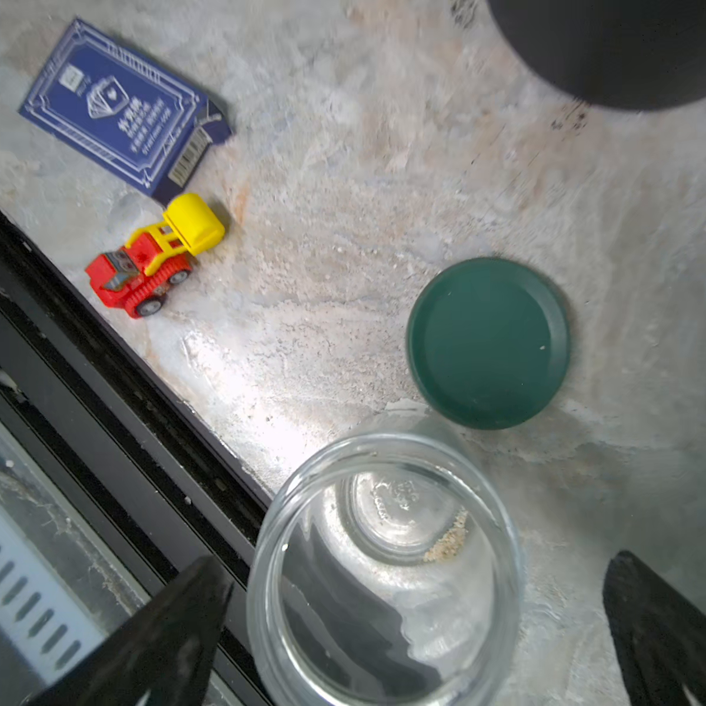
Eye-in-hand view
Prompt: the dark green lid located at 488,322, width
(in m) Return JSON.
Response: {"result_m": 0.080}

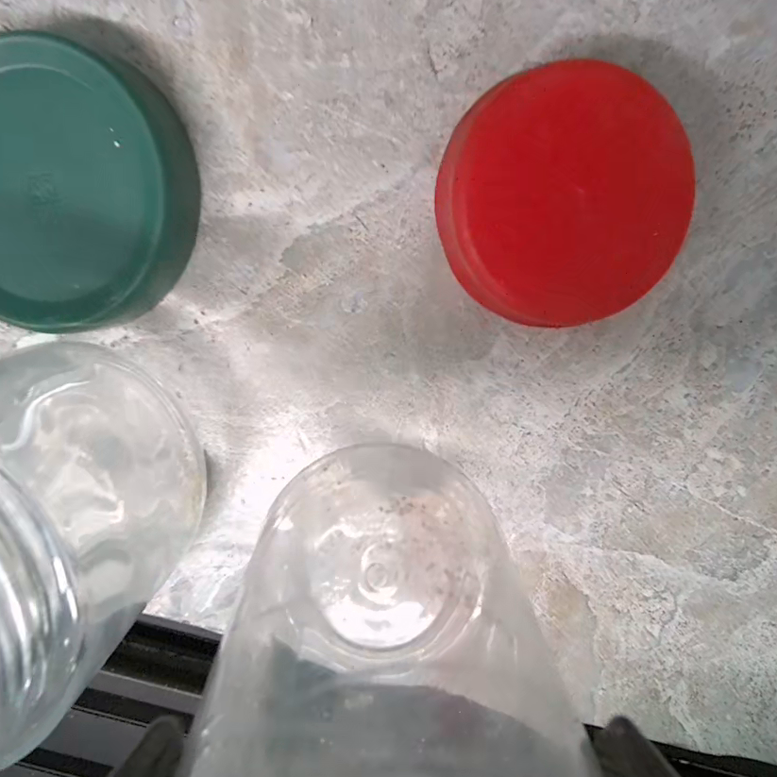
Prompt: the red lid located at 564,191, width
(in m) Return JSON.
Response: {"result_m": 0.068}

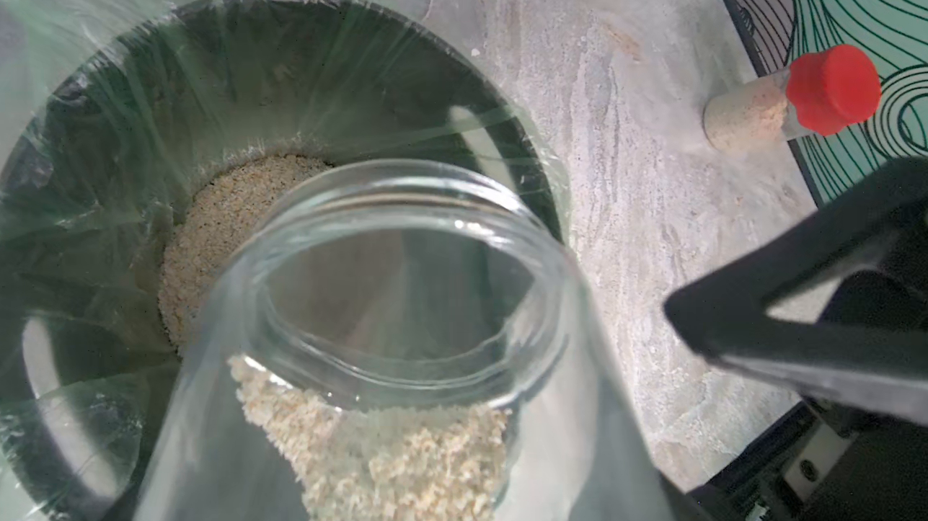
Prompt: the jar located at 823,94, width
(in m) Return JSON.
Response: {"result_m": 0.062}

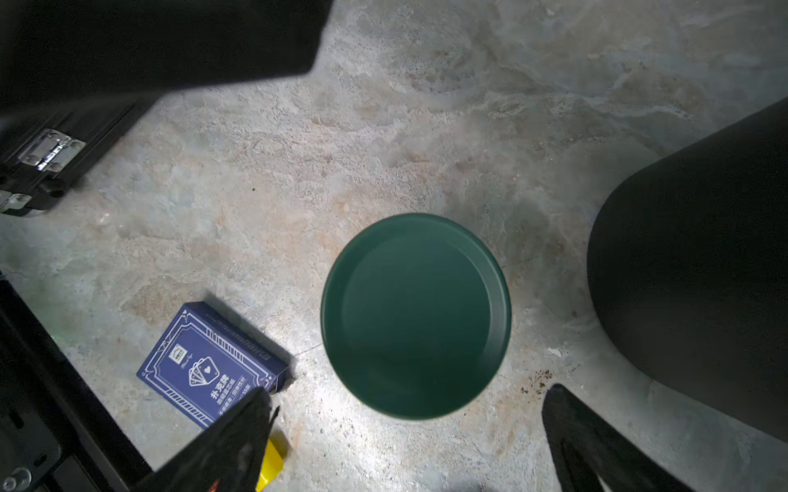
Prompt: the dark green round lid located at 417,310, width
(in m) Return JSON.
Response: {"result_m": 0.087}

